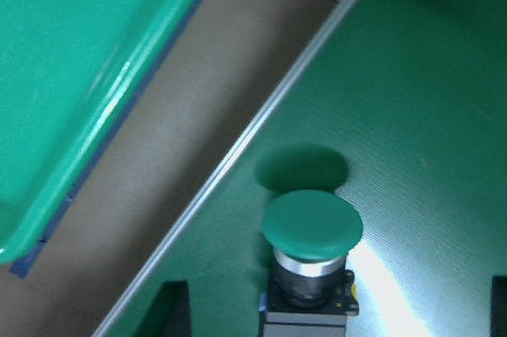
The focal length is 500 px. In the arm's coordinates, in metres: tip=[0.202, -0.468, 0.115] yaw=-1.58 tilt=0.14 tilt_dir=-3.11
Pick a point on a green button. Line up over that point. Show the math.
Green button: pixel (313, 225)
Going straight down, the gripper lands at: (331, 249)
Error right in the picture ≈ -0.007 m
Error up in the picture ≈ 0.005 m
Picture right, in the arm's axes = (cos(yaw), sin(yaw)) = (cos(-1.58), sin(-1.58)) = (-0.009, -1.000)
Picture up, in the arm's axes = (-sin(yaw), cos(yaw)) = (1.000, -0.009)
Move = error right × picture right + error up × picture up = -0.007 × (-0.009, -1.000) + 0.005 × (1.000, -0.009) = (0.005, 0.007) m
New position = tip + move = (0.202, -0.468) + (0.005, 0.007) = (0.207, -0.461) m
Distance to move = √(0.005² + 0.007²) = 0.009 m
Lined up before moving (within 0.02 m)? 0.009 < 0.02, so yes
